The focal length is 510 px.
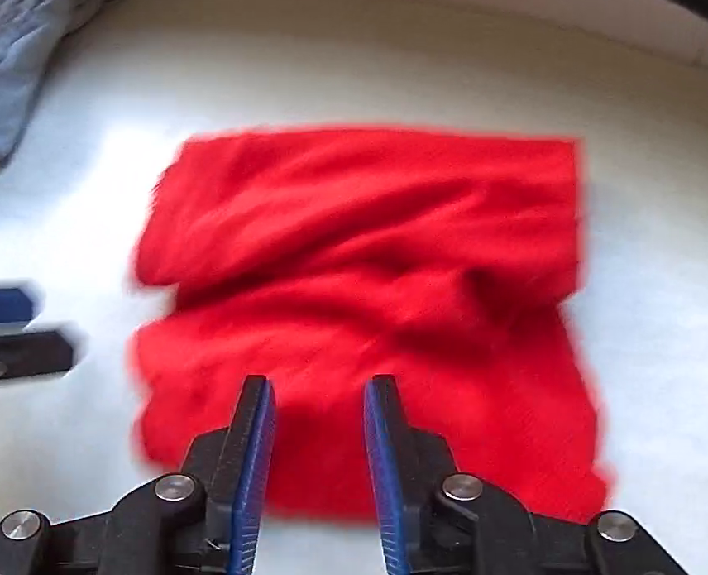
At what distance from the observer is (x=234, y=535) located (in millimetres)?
71

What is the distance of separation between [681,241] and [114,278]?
0.786ft

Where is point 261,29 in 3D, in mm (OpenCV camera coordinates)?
(-50, -144, 254)

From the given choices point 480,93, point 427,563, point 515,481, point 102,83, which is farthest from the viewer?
point 102,83

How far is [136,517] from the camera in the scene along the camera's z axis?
0.067 meters

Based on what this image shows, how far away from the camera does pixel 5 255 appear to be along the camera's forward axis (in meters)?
0.229

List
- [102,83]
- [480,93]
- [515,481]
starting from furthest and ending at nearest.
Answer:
[102,83], [480,93], [515,481]

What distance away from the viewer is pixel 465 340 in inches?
5.96

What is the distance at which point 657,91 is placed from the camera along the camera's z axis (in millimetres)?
197

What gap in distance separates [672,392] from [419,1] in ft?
0.746

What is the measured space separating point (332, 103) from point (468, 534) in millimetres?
196

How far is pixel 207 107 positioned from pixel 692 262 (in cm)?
23.2

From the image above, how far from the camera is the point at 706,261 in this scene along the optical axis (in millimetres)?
166

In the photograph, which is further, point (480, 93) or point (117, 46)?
point (117, 46)

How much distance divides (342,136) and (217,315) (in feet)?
0.254

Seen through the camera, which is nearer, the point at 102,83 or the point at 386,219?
the point at 386,219

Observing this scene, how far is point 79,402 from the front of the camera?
191 mm

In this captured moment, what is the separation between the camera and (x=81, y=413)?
0.620 ft

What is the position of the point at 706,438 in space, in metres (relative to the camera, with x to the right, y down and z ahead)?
(0.127, 0.055, 0.144)

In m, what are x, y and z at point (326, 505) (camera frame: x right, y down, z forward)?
(-0.008, 0.070, 0.152)

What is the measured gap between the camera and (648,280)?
16.9 cm

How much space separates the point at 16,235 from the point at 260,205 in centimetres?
16.4

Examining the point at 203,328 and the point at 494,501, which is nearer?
the point at 494,501
